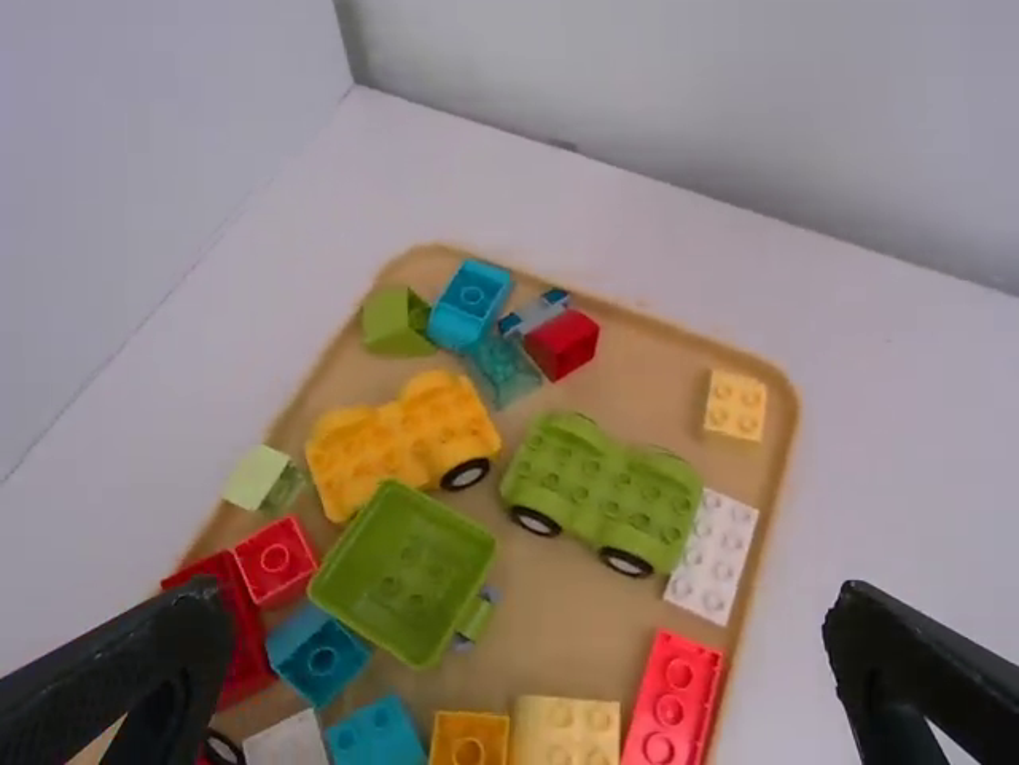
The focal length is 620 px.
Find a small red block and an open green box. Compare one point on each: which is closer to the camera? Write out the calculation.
Small red block: at (561, 341), depth: about 35.4 cm
Open green box: at (402, 571), depth: about 29.9 cm
Comparison: 29.9 < 35.4
Closer: open green box
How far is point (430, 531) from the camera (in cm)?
30.2
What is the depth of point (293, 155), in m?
0.47
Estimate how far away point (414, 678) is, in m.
0.29
